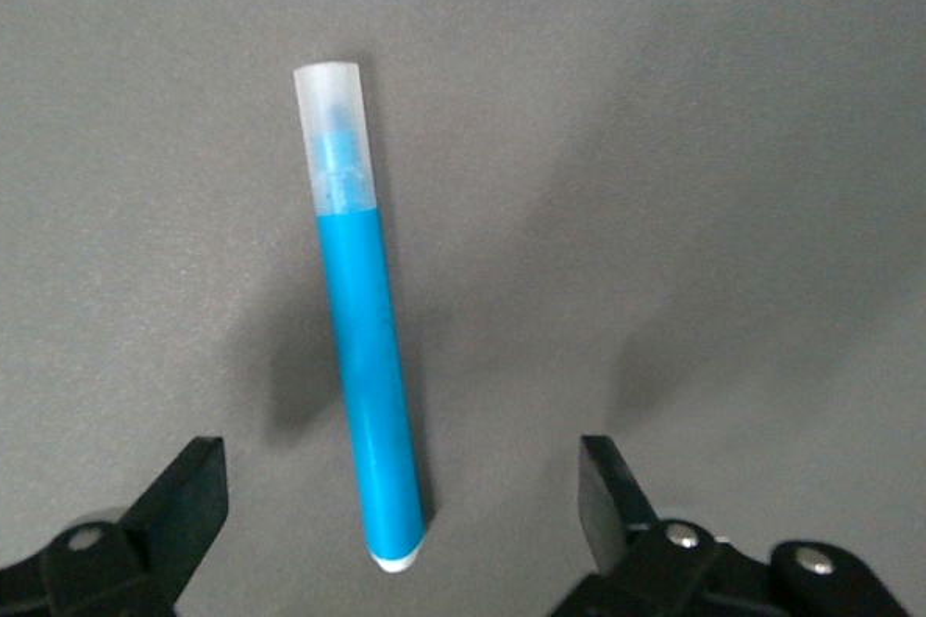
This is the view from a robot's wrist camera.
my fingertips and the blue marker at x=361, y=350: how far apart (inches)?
1.4 in.

